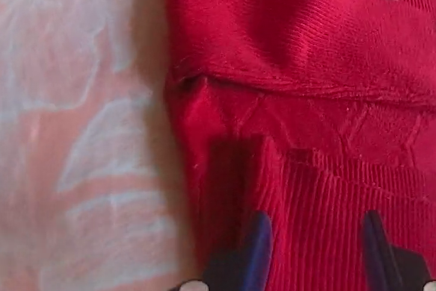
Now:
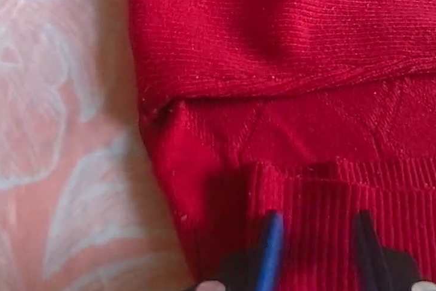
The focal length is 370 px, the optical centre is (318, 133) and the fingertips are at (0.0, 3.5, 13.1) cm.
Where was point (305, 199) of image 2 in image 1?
[286, 173]
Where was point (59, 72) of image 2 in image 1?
[96, 23]
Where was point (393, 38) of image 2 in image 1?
[369, 70]
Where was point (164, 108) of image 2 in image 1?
[190, 79]
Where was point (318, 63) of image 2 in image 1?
[311, 75]
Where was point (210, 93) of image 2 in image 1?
[230, 77]
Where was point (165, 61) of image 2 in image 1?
[199, 41]
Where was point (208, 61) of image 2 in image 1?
[232, 51]
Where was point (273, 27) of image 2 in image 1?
[283, 38]
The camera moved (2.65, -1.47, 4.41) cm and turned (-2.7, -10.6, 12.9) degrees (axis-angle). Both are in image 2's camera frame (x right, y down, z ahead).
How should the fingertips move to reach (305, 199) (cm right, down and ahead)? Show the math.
Same point in image 1: (286, 173)
Lens distortion: small
Without the rotation = (286, 173) rotated by (2.7, 10.6, -12.9) degrees = (362, 154)
Disparity in x = 362 - 305 = 57 px
Pixels from centre = 362 - 318 = 44 px
Depth = (focal length * move right - pixels from centre * move ahead) / disparity = (370 * 2.65 - 44 * 4.41) / 57 = (980.5 - 194.04) / 57 = 786.46 / 57 = 13.8 cm
Right of the camera = (x - centre x) * depth / focal length = (305 - 318) * 13.8 / 370 = -0.5 cm
Down from the camera = (y - centre y) * depth / focal length = (199 - 133) * 13.8 / 370 = 2.5 cm
From the fingertips = (right, down, depth) - fingertips = (-0.5, 2.5, 13.8) - (0.0, 3.5, 13.1) = (-0.5, -1.0, 0.7) cm
Between the fingers? maybe
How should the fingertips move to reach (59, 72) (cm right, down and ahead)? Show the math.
Same point in image 1: (96, 23)
Lens distortion: too large to triangulate
Estimated depth ≈ 15.0 cm
Right of the camera ≈ -13.0 cm
Down from the camera ≈ -3.0 cm
From the fingertips = (right, down, depth) - fingertips = (-13.0, -3.0, 15.0) - (0.0, 3.5, 13.1) = (-13.0, -6.5, 1.9) cm
Between the fingers? no
